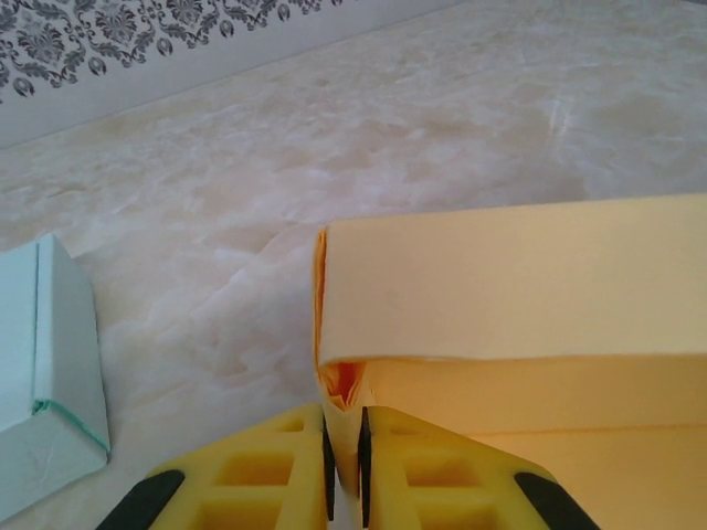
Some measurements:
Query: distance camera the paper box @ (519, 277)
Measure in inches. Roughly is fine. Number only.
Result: 3
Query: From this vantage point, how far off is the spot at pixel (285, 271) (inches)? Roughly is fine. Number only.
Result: 9
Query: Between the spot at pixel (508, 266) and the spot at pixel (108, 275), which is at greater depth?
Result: spot at pixel (108, 275)
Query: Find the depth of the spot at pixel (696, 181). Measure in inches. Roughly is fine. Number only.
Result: 10
